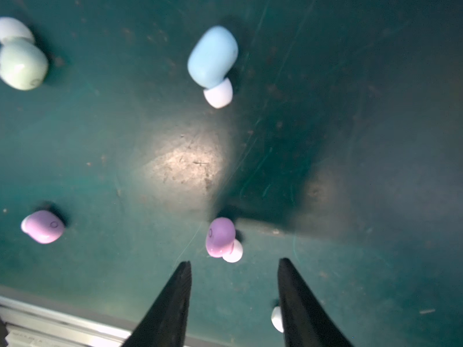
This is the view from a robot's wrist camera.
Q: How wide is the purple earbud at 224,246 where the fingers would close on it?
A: Looks like 1.7 centimeters.
